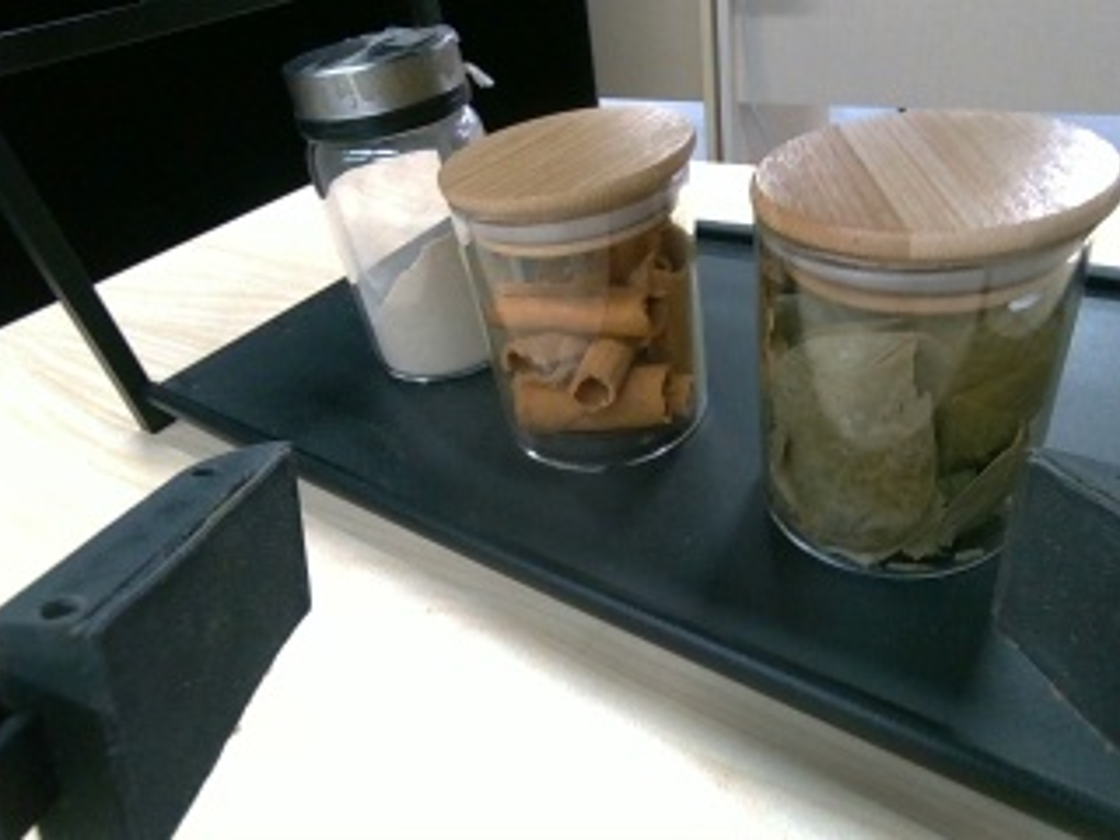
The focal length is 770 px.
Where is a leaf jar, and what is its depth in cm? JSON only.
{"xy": [918, 362], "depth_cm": 14.7}
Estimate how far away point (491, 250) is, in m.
0.19
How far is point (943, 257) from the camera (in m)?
0.13
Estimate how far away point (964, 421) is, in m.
0.15
